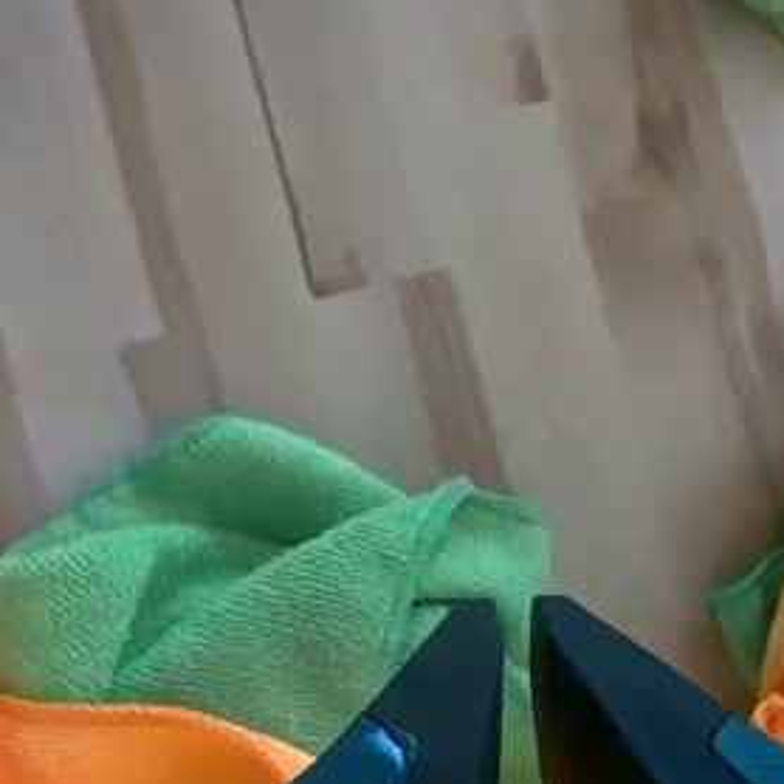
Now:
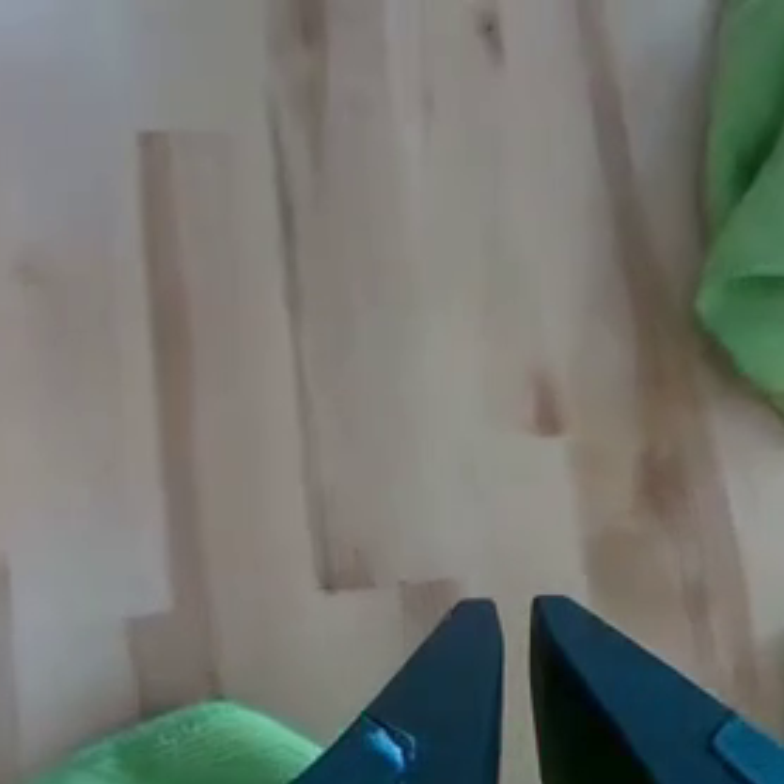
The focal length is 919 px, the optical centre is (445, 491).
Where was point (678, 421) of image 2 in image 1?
[676, 67]
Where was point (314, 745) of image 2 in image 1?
[326, 448]
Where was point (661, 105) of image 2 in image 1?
out of view
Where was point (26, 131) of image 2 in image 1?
out of view
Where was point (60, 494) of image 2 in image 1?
[26, 228]
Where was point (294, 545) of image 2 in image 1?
[276, 252]
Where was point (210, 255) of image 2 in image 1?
out of view
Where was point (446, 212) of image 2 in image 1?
out of view
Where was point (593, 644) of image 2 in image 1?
on the gripper
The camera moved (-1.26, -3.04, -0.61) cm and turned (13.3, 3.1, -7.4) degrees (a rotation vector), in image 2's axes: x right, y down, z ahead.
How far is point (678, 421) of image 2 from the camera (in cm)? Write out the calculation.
Same point in image 1: (676, 67)
Lens distortion: small
With the camera's turn undone = (676, 67) rotated by (-13.3, -3.1, 7.4) degrees = (645, 334)
Shift in y = 334 - 421 = -87 px
Pixels from centre = 334 - 491 = -157 px
Depth = (focal length · move down - pixels from centre · move ahead) / shift = (919 · (-3.04) - (-157) · (-0.61)) / (-87) = (-2793.76 - 95.77) / (-87) = -2889.53 / (-87) = 33.2 cm
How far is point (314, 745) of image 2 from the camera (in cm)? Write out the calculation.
Same point in image 1: (326, 448)
Lens distortion: small
With the camera's turn undone = (326, 448) rotated by (-13.3, -3.1, 7.4) degrees = (266, 645)
Shift in y = 645 - 745 = -100 px
Pixels from centre = 645 - 491 = 154 px
Depth = (focal length · move down - pixels from centre · move ahead) / shift = (919 · (-3.04) - 154 · (-0.61)) / (-100) = (-2793.76 - (-93.94)) / (-100) = -2699.82 / (-100) = 27.0 cm
